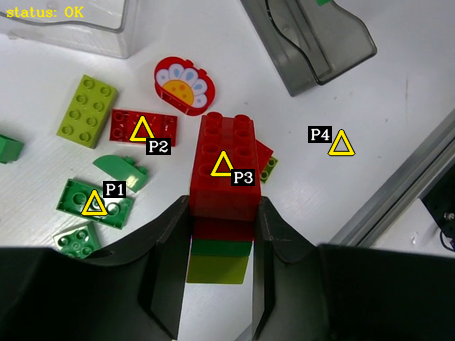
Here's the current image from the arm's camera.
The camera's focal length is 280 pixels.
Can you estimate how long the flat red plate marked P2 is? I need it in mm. 63 mm
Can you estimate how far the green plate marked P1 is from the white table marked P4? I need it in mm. 292 mm
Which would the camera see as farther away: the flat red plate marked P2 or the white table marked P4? the white table
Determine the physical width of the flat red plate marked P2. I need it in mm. 31 mm
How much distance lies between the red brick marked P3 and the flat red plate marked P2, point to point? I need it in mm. 166 mm
